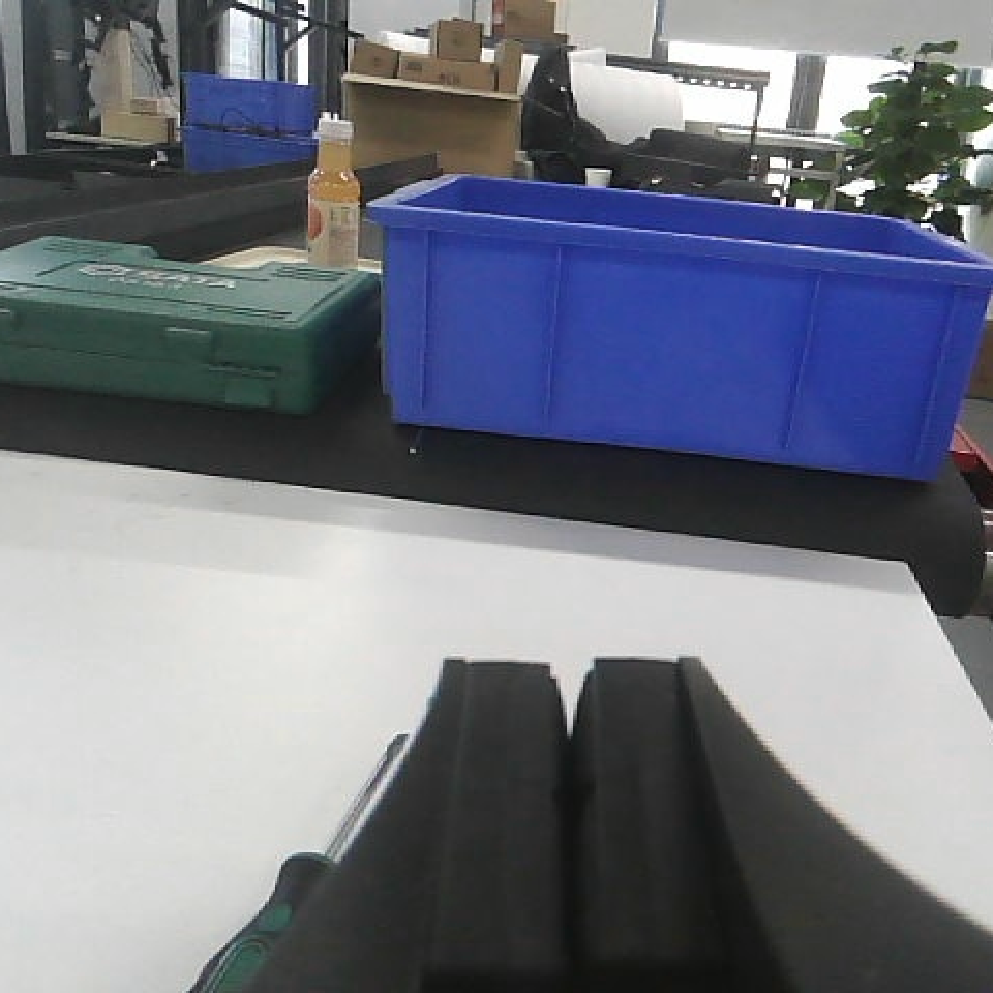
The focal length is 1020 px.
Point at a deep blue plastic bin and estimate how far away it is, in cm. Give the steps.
Position in the image: (675, 334)
Opposite edges: (383, 291), (978, 355)
Span in the image = √((978 − 383)² + (355 − 291)²) = 598 px
True span ≈ 45.2 cm
Depth = focal length × true span / span in the image = 1020 × 45.2 / 598 = 77.1 cm
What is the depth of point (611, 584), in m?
0.69
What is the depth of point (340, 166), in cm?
125.1
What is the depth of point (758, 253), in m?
0.74
